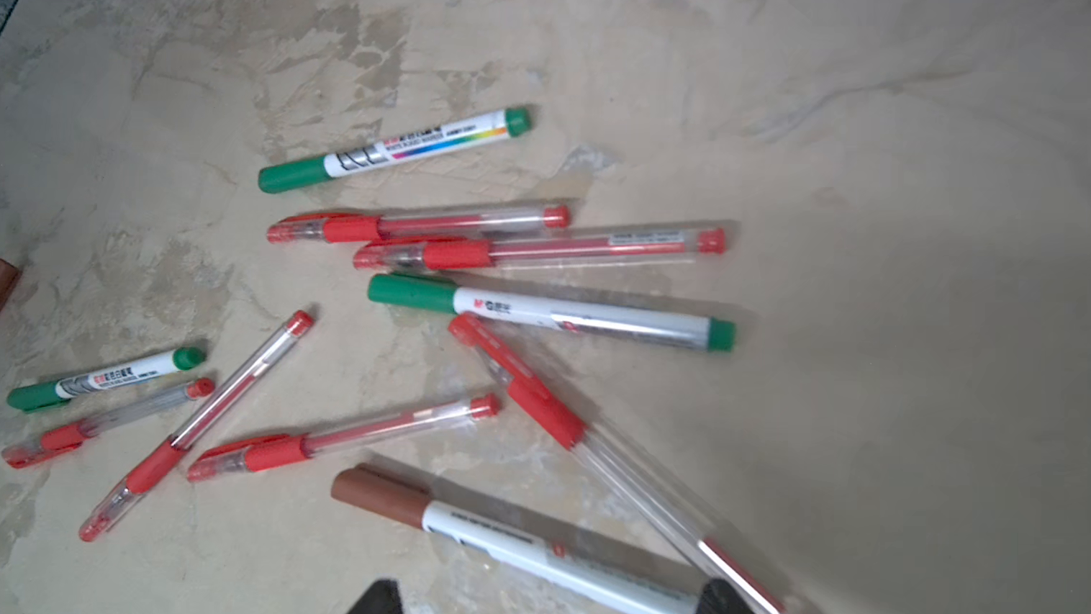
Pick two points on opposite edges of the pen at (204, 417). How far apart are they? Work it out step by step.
Actual size ≈ 14.9 cm
Edges: (80, 538), (310, 316)
Size in pixels = √((310 − 80)² + (538 − 316)²) = 320 px
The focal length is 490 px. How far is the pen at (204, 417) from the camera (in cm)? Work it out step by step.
Distance from the camera = focal length × actual size / size in pixels = 490 × 14.9 / 320 = 22.8 cm
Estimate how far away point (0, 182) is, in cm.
36.5
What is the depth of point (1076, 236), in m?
0.13
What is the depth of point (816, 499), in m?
0.14
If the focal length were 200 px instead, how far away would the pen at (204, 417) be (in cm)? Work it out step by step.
Distance from the camera = focal length × actual size / size in pixels = 200 × 14.9 / 320 = 9.3 cm
